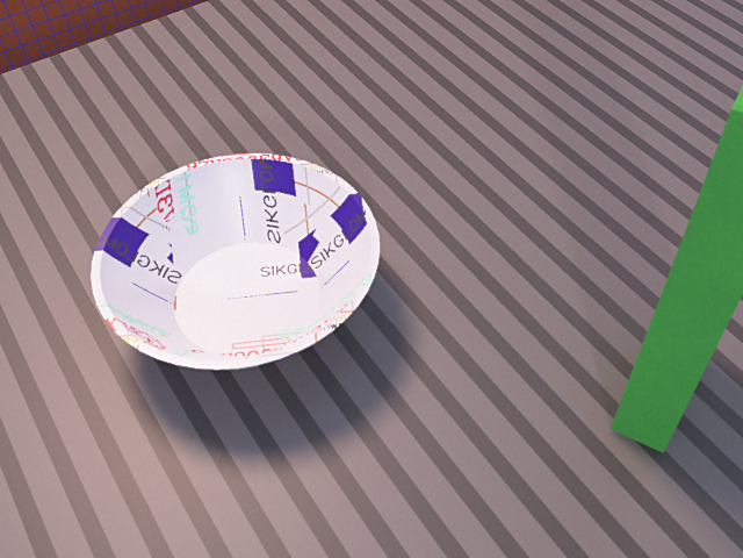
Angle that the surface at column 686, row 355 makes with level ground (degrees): 90
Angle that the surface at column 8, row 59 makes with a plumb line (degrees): 0
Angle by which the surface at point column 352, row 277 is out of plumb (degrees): 37
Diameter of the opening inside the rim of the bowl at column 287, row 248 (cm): 7.8
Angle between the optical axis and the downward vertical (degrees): 40
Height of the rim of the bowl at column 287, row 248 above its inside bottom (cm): 2.2
